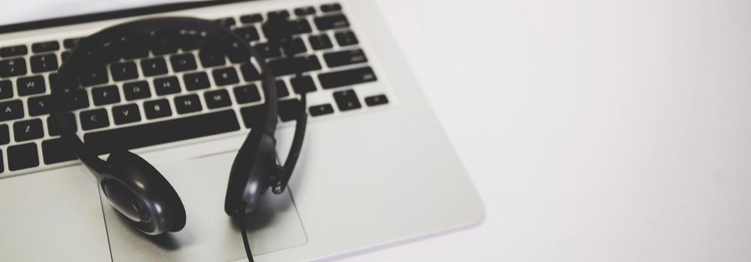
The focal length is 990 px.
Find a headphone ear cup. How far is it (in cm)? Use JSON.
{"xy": [251, 173], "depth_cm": 55.9}
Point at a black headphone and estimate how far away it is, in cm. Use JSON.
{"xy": [136, 171], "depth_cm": 54.2}
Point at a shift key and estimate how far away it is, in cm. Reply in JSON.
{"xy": [347, 77], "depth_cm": 66.7}
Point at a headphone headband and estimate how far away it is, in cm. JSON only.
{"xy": [134, 28], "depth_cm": 64.0}
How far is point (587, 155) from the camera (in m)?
0.687
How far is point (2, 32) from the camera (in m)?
0.655
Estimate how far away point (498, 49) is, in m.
0.757
